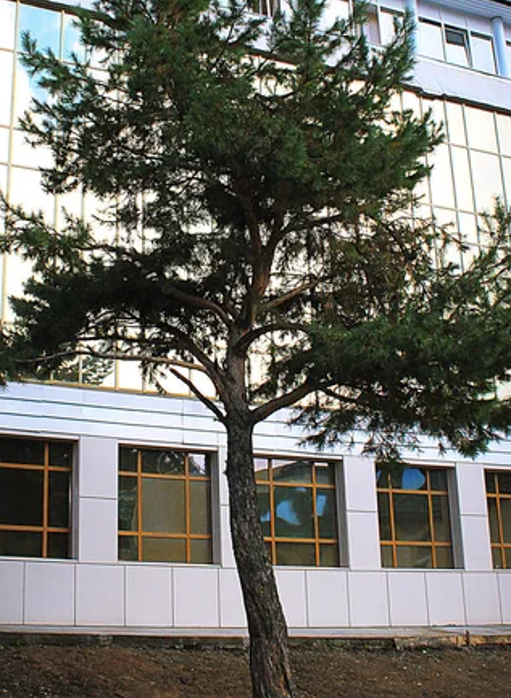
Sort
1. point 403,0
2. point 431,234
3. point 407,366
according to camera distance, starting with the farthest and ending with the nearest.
point 403,0, point 431,234, point 407,366

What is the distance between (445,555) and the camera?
939 inches

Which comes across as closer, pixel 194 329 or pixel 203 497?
pixel 194 329

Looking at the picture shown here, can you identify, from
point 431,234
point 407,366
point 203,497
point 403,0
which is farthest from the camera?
point 403,0

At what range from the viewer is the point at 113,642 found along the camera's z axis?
639 inches

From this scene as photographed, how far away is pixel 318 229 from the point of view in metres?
13.2

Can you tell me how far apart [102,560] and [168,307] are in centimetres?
825

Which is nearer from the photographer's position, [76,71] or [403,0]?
[76,71]

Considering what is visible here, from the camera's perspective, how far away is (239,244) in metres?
12.8

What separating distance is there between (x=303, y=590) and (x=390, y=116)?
11617 mm

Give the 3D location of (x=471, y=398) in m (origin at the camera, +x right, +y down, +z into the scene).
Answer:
(2.43, 0.56, 11.97)

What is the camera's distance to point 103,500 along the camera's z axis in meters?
20.3

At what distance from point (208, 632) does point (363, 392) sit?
8.52 m

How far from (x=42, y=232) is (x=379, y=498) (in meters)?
13.3

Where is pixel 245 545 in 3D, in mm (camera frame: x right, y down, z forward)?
(-107, 2168, 11777)

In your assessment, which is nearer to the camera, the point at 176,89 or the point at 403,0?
the point at 176,89

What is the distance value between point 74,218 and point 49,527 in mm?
8365

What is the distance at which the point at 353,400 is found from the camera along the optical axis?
1252cm

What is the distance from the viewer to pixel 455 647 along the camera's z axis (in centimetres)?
1880

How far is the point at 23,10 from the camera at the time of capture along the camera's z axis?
22.1 metres

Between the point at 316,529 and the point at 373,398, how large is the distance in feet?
35.9

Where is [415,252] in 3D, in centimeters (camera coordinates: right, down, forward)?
(201, -122, 1332)

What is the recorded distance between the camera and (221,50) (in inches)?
483
